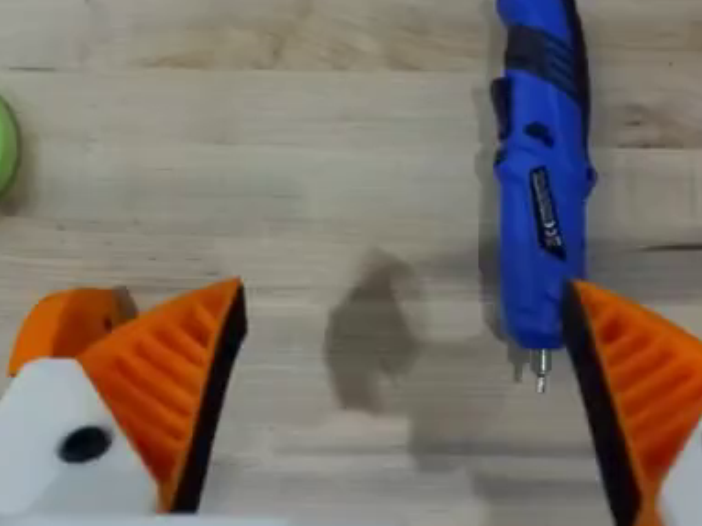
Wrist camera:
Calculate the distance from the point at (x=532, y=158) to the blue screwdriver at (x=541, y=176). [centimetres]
1 centimeter
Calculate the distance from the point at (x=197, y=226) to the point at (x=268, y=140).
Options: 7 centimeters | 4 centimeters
7 centimeters
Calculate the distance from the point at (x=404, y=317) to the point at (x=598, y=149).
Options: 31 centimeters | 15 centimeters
15 centimeters
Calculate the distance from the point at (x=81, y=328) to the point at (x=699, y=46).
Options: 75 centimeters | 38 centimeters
38 centimeters
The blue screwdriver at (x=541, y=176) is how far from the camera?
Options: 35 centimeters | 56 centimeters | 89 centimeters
35 centimeters
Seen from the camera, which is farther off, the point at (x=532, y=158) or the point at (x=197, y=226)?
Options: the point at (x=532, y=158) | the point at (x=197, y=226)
the point at (x=197, y=226)
